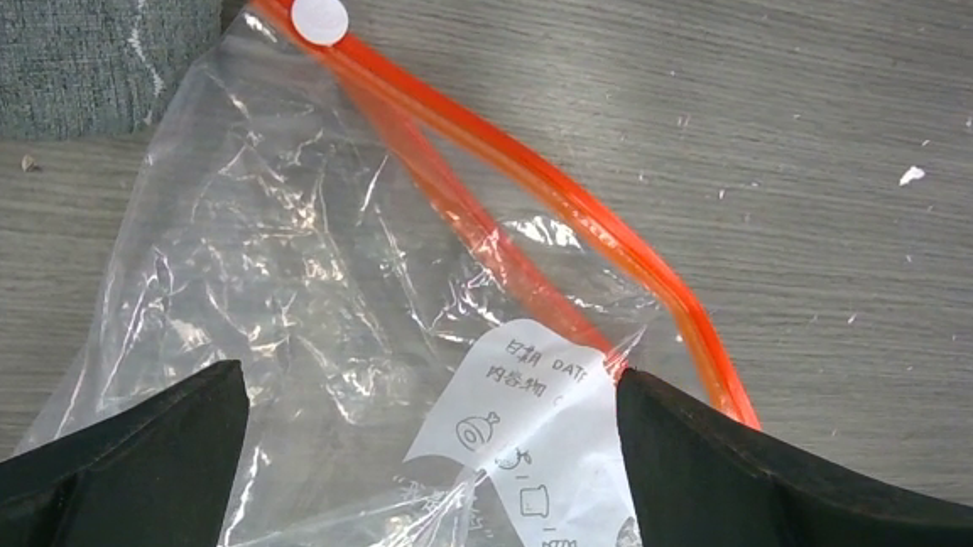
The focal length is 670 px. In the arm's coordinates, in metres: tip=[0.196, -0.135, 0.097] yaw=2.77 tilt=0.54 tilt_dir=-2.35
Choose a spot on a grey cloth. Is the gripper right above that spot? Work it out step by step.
Grey cloth: at (58, 14)
Going straight down, the gripper lands at: (374, 258)
Error right in the image: about -0.079 m
Error up in the image: about 0.076 m
Image right, in the arm's axes = (cos(yaw), sin(yaw)) = (cos(2.77), sin(2.77)) = (-0.932, 0.363)
Image up, in the arm's axes = (-sin(yaw), cos(yaw)) = (-0.363, -0.932)
Move = error right * image right + error up * image up = -0.079 * (-0.932, 0.363) + 0.076 * (-0.363, -0.932) = (0.046, -0.100) m
Target = tip + move = (0.196, -0.135) + (0.046, -0.100) = (0.242, -0.235) m
Distance to move = sqrt(0.046^2 + (-0.100)^2) = 0.110 m
Lined up (within 0.02 m)? 0.110 >= 0.02, so no
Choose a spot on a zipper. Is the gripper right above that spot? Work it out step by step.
Zipper: at (392, 97)
Going straight down, the gripper lands at: (374, 258)
Error right in the image: about 0.007 m
Error up in the image: about 0.053 m
Image right, in the arm's axes = (cos(yaw), sin(yaw)) = (cos(2.77), sin(2.77)) = (-0.932, 0.363)
Image up, in the arm's axes = (-sin(yaw), cos(yaw)) = (-0.363, -0.932)
Move = error right * image right + error up * image up = 0.007 * (-0.932, 0.363) + 0.053 * (-0.363, -0.932) = (-0.026, -0.047) m
Target = tip + move = (0.196, -0.135) + (-0.026, -0.047) = (0.170, -0.182) m
Distance to move = sqrt((-0.026)^2 + (-0.047)^2) = 0.054 m
Lined up (within 0.02 m)? 0.054 >= 0.02, so no
